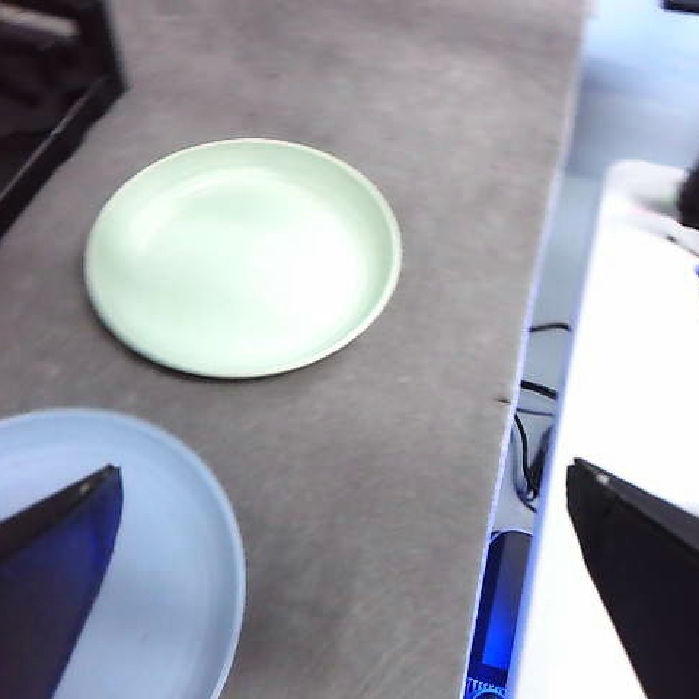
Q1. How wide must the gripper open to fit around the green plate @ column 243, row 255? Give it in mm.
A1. Close to 205 mm.

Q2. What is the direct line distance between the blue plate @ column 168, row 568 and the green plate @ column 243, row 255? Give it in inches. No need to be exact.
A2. About 8 in apart.

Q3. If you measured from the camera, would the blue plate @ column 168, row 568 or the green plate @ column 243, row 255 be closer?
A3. The blue plate, I think.

